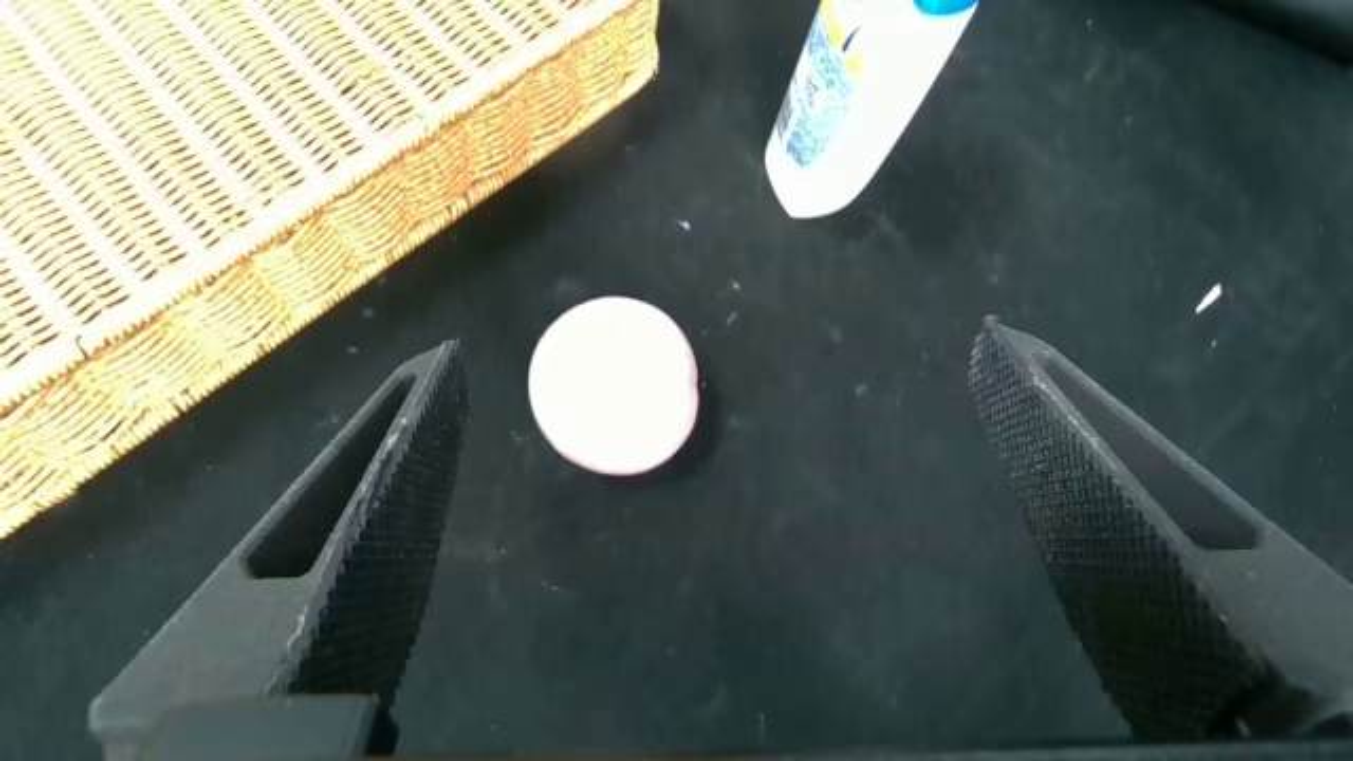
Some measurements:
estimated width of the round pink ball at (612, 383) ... 6.5 cm
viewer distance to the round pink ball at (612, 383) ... 25.6 cm
